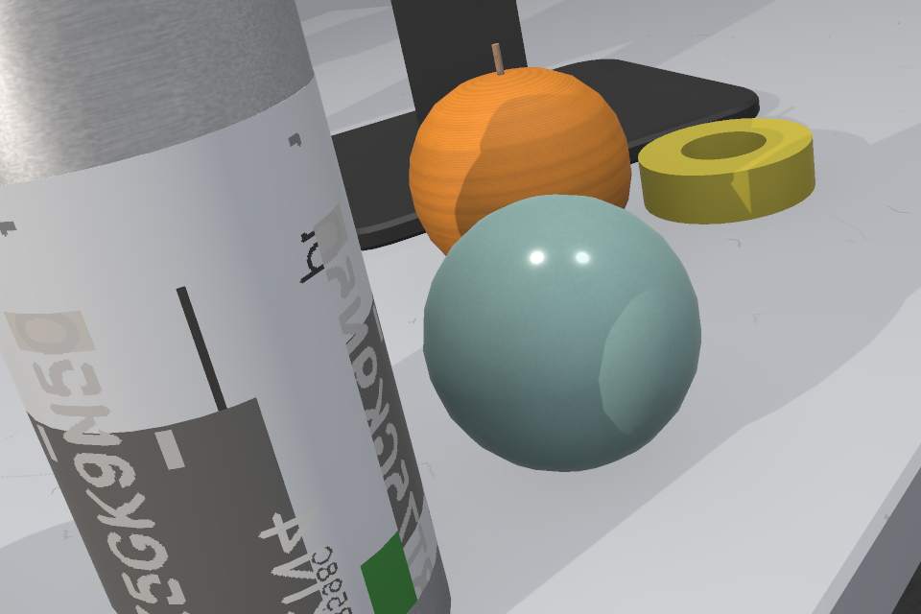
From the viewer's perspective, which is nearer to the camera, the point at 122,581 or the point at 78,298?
the point at 78,298

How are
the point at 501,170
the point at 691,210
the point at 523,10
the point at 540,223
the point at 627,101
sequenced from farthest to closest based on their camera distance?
the point at 523,10
the point at 627,101
the point at 691,210
the point at 501,170
the point at 540,223

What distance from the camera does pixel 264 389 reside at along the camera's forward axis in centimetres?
16.7

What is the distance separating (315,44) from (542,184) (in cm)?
66.3

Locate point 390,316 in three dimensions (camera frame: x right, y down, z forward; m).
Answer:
(-0.024, 0.003, 0.363)

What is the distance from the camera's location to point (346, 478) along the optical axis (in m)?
0.182

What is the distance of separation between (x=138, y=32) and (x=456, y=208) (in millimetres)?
196

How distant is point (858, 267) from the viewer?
32.5 centimetres

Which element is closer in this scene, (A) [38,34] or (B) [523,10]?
(A) [38,34]

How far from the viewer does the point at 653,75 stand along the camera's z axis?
551mm

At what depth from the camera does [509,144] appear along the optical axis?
32.5 cm

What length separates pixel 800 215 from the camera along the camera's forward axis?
0.370 m

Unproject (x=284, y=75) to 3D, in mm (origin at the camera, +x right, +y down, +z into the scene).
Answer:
(-28, -36, 163)

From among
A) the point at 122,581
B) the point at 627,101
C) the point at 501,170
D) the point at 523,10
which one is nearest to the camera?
the point at 122,581

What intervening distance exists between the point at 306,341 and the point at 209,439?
0.072 feet

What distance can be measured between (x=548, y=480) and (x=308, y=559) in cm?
8.9

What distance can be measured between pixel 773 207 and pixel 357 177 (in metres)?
0.200

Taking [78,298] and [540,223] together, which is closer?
[78,298]

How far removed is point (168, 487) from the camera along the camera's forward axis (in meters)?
0.169

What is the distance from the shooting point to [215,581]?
177mm

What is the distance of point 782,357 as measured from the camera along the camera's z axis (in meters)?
0.285

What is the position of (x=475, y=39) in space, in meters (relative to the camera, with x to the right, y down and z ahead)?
(0.007, -0.131, 0.507)

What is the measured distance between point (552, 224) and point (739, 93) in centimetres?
29.4
